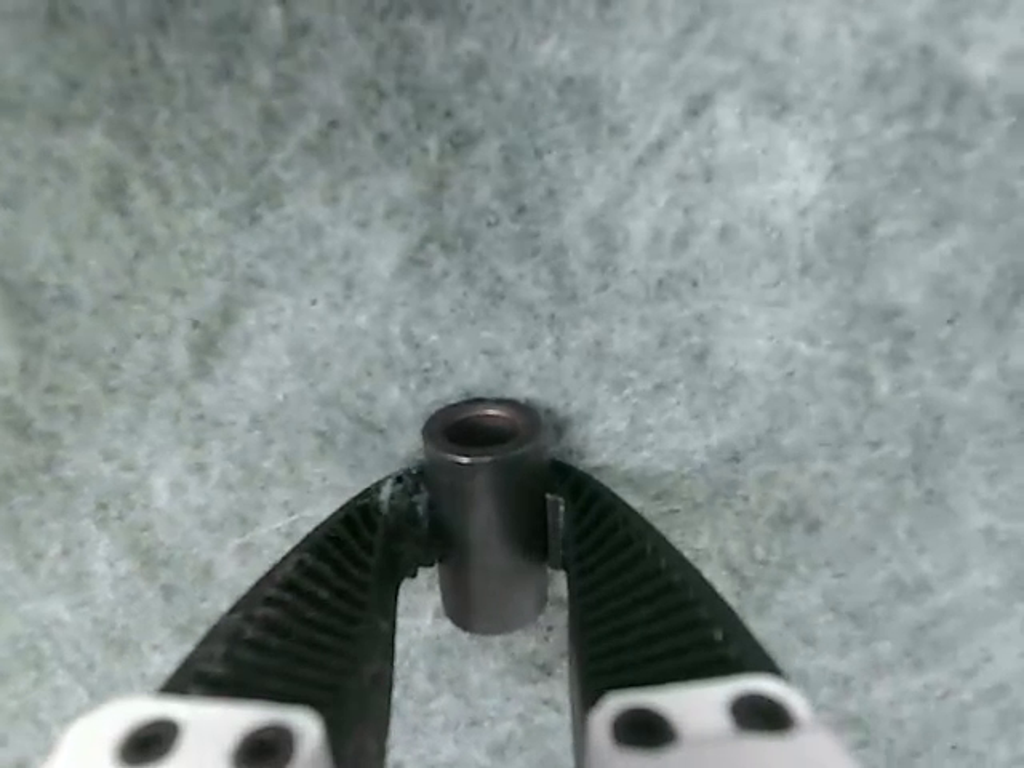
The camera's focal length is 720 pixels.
Q1. How long is the dark sleeve, measured along its longest visible side in inches?
A1. ~1.5in

Q2. Measured side to side, is the dark sleeve larger than 1.1in?
A2. no

Q3. Tell me the distance from the viewpoint to the dark sleeve. I need it in inches.
A3. ~4.2in

